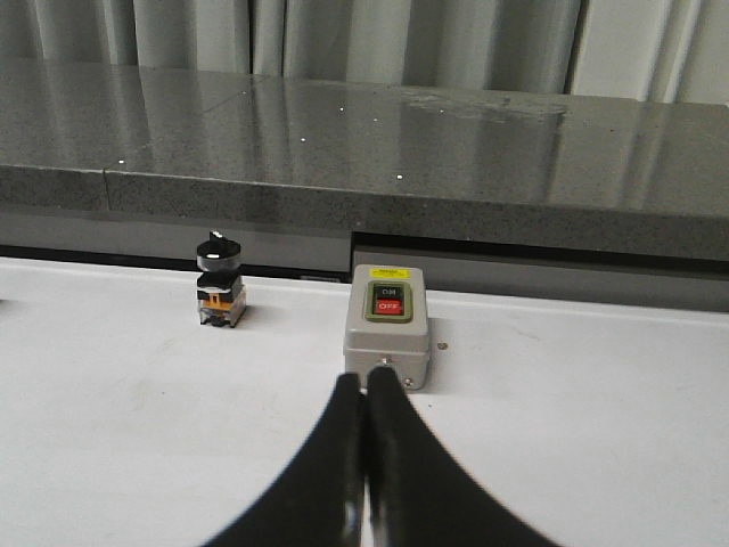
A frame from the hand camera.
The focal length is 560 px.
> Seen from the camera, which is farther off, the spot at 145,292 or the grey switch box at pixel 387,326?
The spot at 145,292 is further.
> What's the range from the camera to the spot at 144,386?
Somewhere near 15.3 inches.
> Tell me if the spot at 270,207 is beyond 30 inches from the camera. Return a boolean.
False
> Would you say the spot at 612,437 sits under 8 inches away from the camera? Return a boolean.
False
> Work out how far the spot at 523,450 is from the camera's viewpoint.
I'd estimate 13.9 inches.
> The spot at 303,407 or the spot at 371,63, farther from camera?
I think the spot at 371,63.
